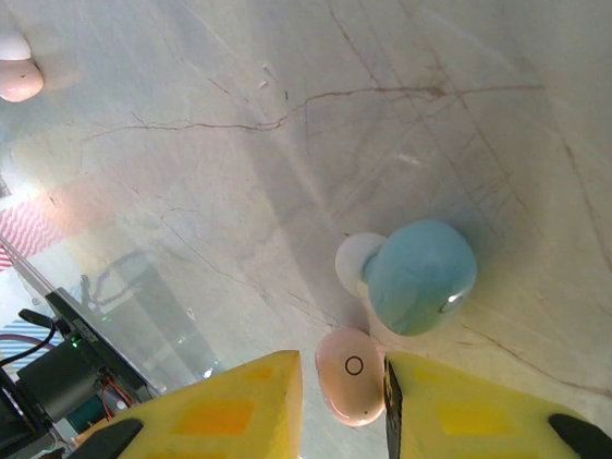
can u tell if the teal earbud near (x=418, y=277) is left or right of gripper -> Right.
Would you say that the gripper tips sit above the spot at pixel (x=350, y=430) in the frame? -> Yes.
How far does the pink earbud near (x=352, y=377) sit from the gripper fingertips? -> 0.2 in.
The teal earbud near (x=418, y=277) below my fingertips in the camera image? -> No.
